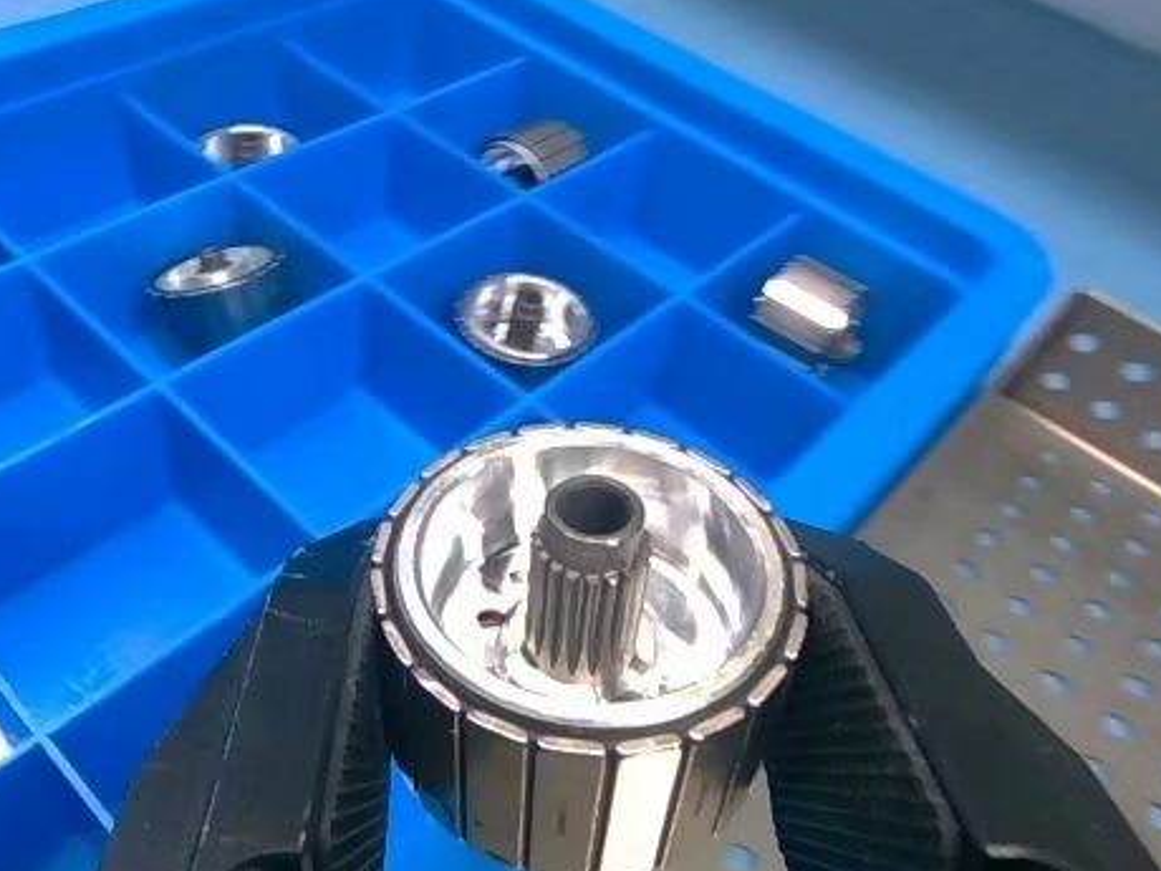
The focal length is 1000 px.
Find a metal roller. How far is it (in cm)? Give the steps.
Location: (579, 642)
Endpoints: (384, 652), (796, 652)
Span in the image = 796 − 384 = 412 px
Physical span ≈ 3.1 cm
Depth = focal length × physical span ÷ span in the image = 1000 × 3.1 ÷ 412 = 7.5 cm
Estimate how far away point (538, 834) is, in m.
0.078
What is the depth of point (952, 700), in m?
0.067
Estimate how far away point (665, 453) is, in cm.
8.9
